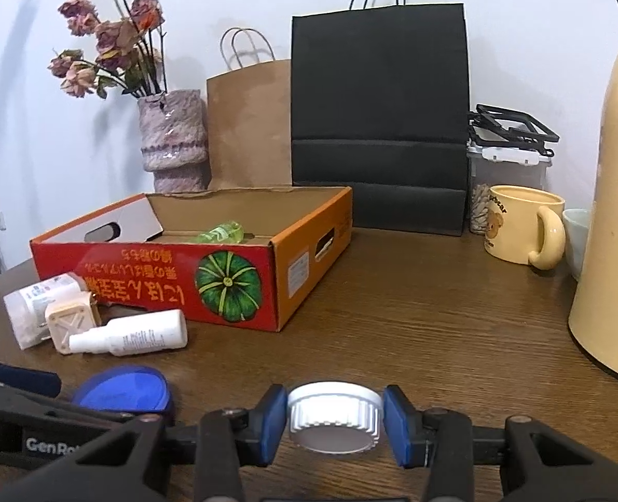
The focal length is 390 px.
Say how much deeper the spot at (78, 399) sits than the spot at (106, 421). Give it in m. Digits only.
0.069
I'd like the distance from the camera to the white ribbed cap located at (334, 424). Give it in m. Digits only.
0.121
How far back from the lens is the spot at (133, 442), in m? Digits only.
0.077
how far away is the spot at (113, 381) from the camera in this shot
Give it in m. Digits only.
0.214
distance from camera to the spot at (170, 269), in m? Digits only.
0.302
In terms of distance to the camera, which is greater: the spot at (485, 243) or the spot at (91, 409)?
spot at (485, 243)
